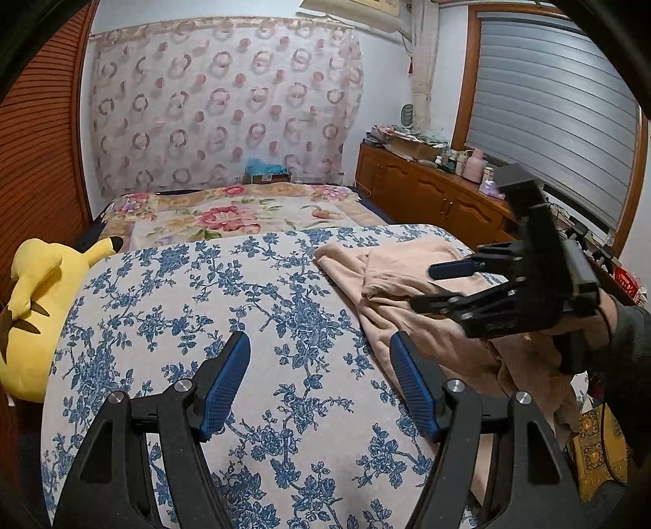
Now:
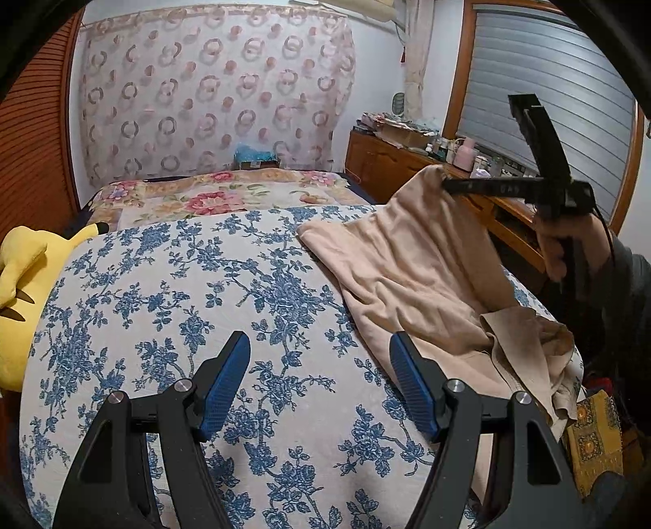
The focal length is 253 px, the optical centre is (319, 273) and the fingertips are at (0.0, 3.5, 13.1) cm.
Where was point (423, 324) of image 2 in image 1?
[434, 347]
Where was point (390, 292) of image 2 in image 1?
[404, 317]
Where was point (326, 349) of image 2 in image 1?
[345, 372]
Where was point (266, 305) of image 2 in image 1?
[287, 330]
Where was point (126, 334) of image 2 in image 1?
[152, 357]
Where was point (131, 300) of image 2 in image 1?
[154, 323]
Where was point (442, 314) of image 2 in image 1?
[452, 338]
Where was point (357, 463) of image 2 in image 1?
[373, 476]
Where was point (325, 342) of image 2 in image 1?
[343, 365]
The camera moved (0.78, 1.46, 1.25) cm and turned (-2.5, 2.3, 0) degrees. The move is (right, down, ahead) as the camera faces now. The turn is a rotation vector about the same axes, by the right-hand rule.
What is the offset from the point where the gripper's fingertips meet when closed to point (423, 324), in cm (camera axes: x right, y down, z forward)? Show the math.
Same point in image 1: (434, 347)
Lens distortion: too large to triangulate
Depth by eye ≈ 21.2 cm
Right of the camera ≈ 9.4 cm
Down from the camera ≈ 4.6 cm
Offset = (right, down, depth) − fingertips = (9.4, 4.6, 21.2) − (0.0, 3.5, 13.1) = (9.4, 1.1, 8.1) cm
If I closed now, would that point be between the fingertips? no
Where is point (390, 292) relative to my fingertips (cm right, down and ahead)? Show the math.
Same point in image 1: (404, 317)
Lens distortion: too large to triangulate
Depth by eye ≈ 23.9 cm
Right of the camera ≈ 6.9 cm
Down from the camera ≈ 1.8 cm
Offset = (right, down, depth) − fingertips = (6.9, 1.8, 23.9) − (0.0, 3.5, 13.1) = (6.9, -1.7, 10.8) cm
If I closed now, would that point be between the fingertips? no
